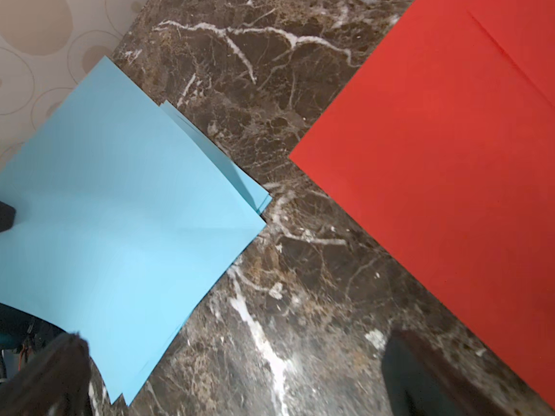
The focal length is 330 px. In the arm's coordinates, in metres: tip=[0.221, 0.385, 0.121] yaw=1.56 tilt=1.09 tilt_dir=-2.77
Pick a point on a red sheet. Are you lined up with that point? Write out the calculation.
Red sheet: pixel (445, 154)
Where the gripper would land if lowered straight down: (354, 353)
Offset right in the picture ≈ 0.066 m
Offset up in the picture ≈ 0.091 m
Picture right, in the arm's axes = (cos(yaw), sin(yaw)) = (cos(1.56), sin(1.56)) = (0.011, 1.000)
Picture up, in the arm's axes = (-sin(yaw), cos(yaw)) = (-1.000, 0.011)
Move = offset right * picture right + offset up * picture up = 0.066 * (0.011, 1.000) + 0.091 * (-1.000, 0.011) = (-0.090, 0.067) m
Target = tip + move = (0.221, 0.385) + (-0.090, 0.067) = (0.131, 0.452) m
Distance to move = sqrt((-0.090)^2 + 0.067^2) = 0.112 m
Lined up (within 0.02 m)? 0.112 >= 0.02, so no
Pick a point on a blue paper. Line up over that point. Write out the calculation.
Blue paper: pixel (133, 227)
Where the gripper would land if lowered straight down: (354, 353)
Offset right in the picture ≈ -0.146 m
Offset up in the picture ≈ 0.080 m
Picture right, in the arm's axes = (cos(yaw), sin(yaw)) = (cos(1.56), sin(1.56)) = (0.011, 1.000)
Picture up, in the arm's axes = (-sin(yaw), cos(yaw)) = (-1.000, 0.011)
Move = offset right * picture right + offset up * picture up = -0.146 * (0.011, 1.000) + 0.080 * (-1.000, 0.011) = (-0.082, -0.145) m
Target = tip + move = (0.221, 0.385) + (-0.082, -0.145) = (0.139, 0.240) m
Distance to move = sqrt((-0.082)^2 + (-0.145)^2) = 0.167 m
Lined up before moving (within 0.02 m)? 0.167 >= 0.02, so no
